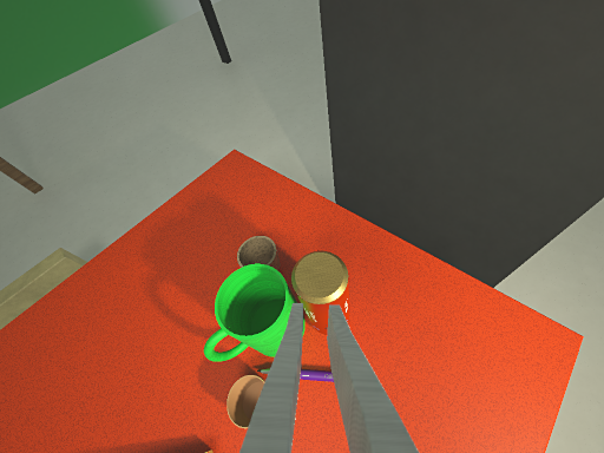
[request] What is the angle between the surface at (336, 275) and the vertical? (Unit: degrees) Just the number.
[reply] 89
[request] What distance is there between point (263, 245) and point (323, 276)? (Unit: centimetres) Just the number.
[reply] 18.2
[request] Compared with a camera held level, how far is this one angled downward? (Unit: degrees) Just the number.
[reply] 54
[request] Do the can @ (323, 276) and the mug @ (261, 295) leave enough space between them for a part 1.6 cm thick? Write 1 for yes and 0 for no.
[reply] 0
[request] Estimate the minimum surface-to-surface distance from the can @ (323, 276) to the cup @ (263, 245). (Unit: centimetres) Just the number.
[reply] 6.8
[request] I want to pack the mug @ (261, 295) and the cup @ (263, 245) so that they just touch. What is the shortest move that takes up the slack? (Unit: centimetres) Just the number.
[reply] 2.6
